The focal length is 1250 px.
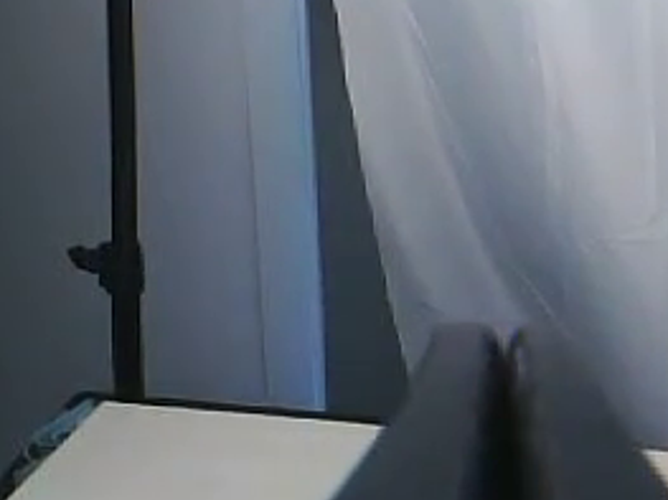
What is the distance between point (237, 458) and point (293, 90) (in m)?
0.43

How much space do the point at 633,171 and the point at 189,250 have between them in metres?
0.55

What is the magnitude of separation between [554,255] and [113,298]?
1.152ft

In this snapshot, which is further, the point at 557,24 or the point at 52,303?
the point at 52,303

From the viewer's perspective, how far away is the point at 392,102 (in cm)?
106.0

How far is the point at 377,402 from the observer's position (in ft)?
4.08

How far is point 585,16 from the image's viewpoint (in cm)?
90.6

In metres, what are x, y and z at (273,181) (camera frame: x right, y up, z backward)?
(-0.060, 0.067, -1.244)

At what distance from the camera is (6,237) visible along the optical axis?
130.8 cm

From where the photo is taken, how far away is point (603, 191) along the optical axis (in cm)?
95.6

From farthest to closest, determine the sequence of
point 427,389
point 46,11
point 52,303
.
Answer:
point 52,303 → point 46,11 → point 427,389

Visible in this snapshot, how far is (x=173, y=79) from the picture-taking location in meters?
1.25

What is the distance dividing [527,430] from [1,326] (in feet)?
4.30

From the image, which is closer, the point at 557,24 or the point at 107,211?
the point at 557,24

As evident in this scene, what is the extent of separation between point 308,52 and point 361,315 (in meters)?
0.26

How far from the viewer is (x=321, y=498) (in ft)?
2.65

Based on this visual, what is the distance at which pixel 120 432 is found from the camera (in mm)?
903

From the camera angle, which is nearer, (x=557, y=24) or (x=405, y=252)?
(x=557, y=24)

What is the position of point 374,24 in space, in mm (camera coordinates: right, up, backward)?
(32, 187, -1031)

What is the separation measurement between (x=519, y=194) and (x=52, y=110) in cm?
46.5

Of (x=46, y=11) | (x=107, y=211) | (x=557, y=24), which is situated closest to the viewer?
(x=557, y=24)

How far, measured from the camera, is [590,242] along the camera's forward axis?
3.228 ft

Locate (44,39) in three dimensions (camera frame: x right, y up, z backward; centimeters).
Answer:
(-26.6, 19.6, -118.5)
